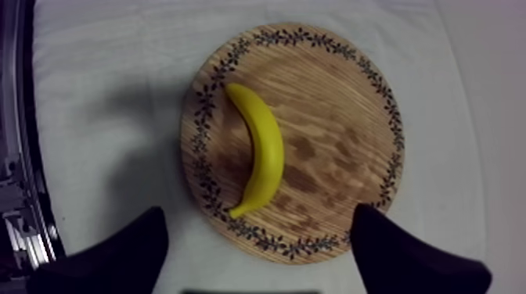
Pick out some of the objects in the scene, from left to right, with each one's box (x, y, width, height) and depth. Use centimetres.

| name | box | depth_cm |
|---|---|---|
| round wooden board | [181, 23, 223, 241] | 38.7 |
| yellow banana | [225, 84, 59, 134] | 31.6 |

